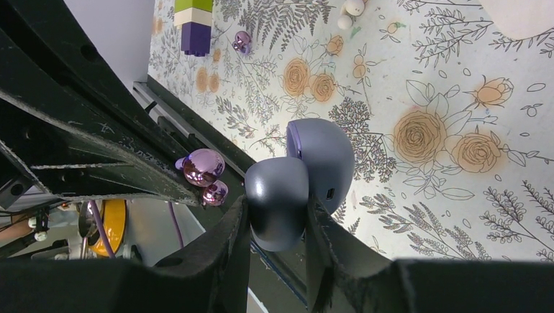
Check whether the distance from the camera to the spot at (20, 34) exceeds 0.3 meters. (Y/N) N
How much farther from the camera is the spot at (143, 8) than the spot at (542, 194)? about 0.54 meters
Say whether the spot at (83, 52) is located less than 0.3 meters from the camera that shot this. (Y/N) Y
